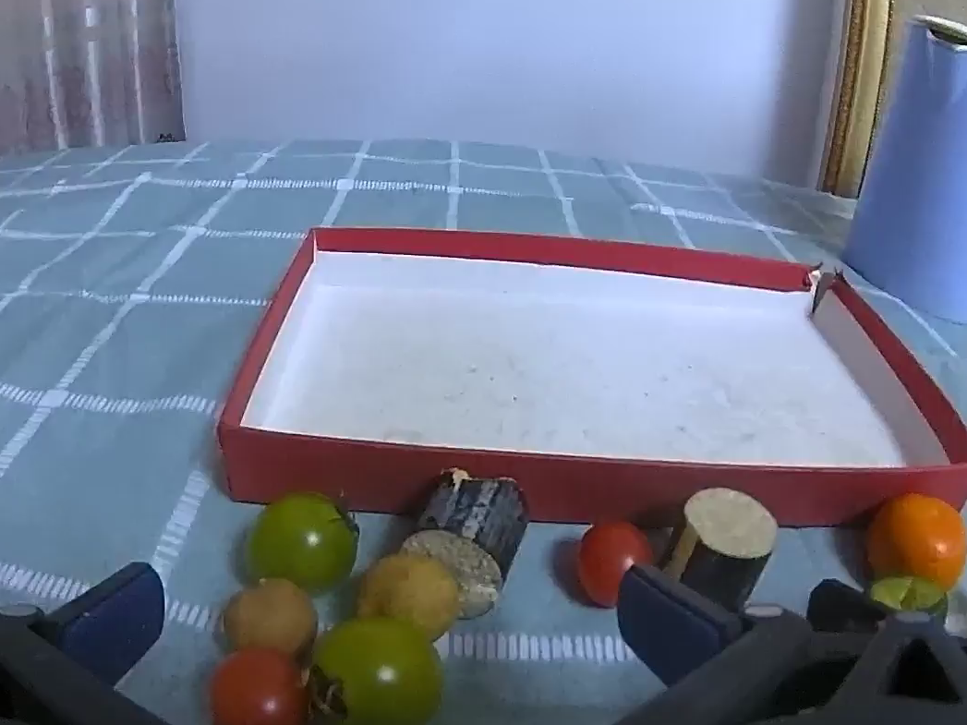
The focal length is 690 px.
Question: If a person carried the orange at (916,537) to the blue jug at (942,182), would they be moving it farther from the camera or closer to the camera?
Answer: farther

Question: The red tomato at (613,545) is where the blue jug at (942,182) has to end up. Which way does it move, left or right?
Answer: left

Question: The blue jug at (942,182) is the target. Does the green tomato at (306,541) need to go farther from the camera or closer to it to reach it? Answer with one word.
Answer: farther

Question: For the orange at (916,537) to reach the blue jug at (942,182), which vertical direction in the image does it need to move?
Answer: up

Question: Moving the green tomato at (306,541) horizontally to reach the red tomato at (613,545): right or left?
Answer: right

Question: The green tomato at (306,541) stays where it is. Does the orange at (916,537) need to be moved left or right to reach it?
Answer: left

